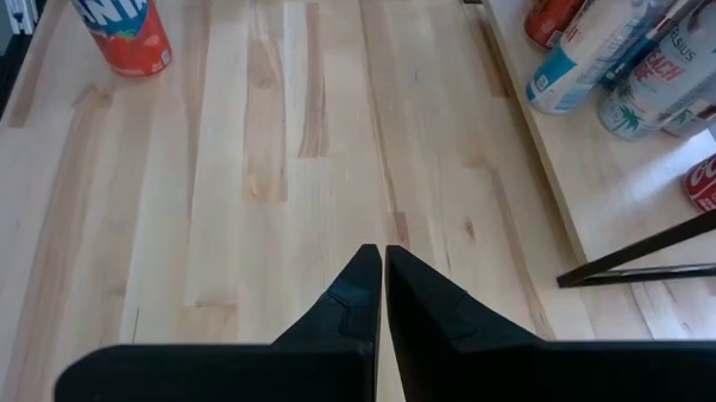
**What's the depth of pixel (532, 77) in this frame, in cm?**
It's roughly 39.8 centimetres from the lens.

**Distance of pixel (651, 217) from the lens, in cm?**
I'd estimate 34.8 centimetres.

**Find the distance between pixel (573, 301) and the camera. (Unit: cm)**
I'd estimate 35.3 centimetres.

**For this image, determine the depth of pixel (607, 331). (Unit: cm)**
The depth is 34.4 centimetres.

**For this image, is pixel (133, 301) less than 60 centimetres away from the camera? Reply YES or NO.**
YES

**How much distance separates the camera from pixel (170, 242), in cm?**
It's 33.3 centimetres away.

